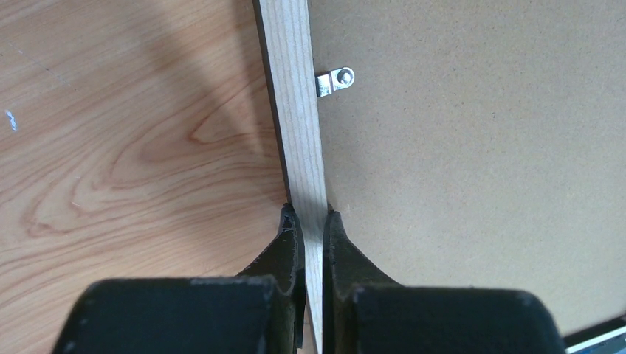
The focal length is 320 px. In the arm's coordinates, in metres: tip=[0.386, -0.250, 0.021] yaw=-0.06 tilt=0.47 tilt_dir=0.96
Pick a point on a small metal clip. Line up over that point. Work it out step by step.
Small metal clip: at (335, 80)
Where the gripper would land: (310, 206)
Gap right in the picture ≈ 0.009 m
Gap up in the picture ≈ 0.062 m
Picture right, in the arm's axes = (cos(yaw), sin(yaw)) = (cos(-0.06), sin(-0.06)) = (0.998, -0.060)
Picture up, in the arm's axes = (-sin(yaw), cos(yaw)) = (0.060, 0.998)
Move = gap right × picture right + gap up × picture up = 0.009 × (0.998, -0.060) + 0.062 × (0.060, 0.998) = (0.013, 0.061) m
Target = tip + move = (0.386, -0.250) + (0.013, 0.061) = (0.399, -0.189) m
Distance to move = √(0.013² + 0.061²) = 0.062 m
Lined up to begin with (within 0.02 m)? 0.062 ≥ 0.02, so no
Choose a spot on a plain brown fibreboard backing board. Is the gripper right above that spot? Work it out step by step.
Plain brown fibreboard backing board: at (475, 125)
Where the gripper would land: (310, 206)
Gap right in the picture ≈ 0.084 m
Gap up in the picture ≈ 0.037 m
Picture right, in the arm's axes = (cos(yaw), sin(yaw)) = (cos(-0.06), sin(-0.06)) = (0.998, -0.060)
Picture up, in the arm's axes = (-sin(yaw), cos(yaw)) = (0.060, 0.998)
Move = gap right × picture right + gap up × picture up = 0.084 × (0.998, -0.060) + 0.037 × (0.060, 0.998) = (0.086, 0.032) m
Target = tip + move = (0.386, -0.250) + (0.086, 0.032) = (0.472, -0.218) m
Distance to move = √(0.086² + 0.032²) = 0.092 m
Lined up (within 0.02 m)? 0.092 ≥ 0.02, so no
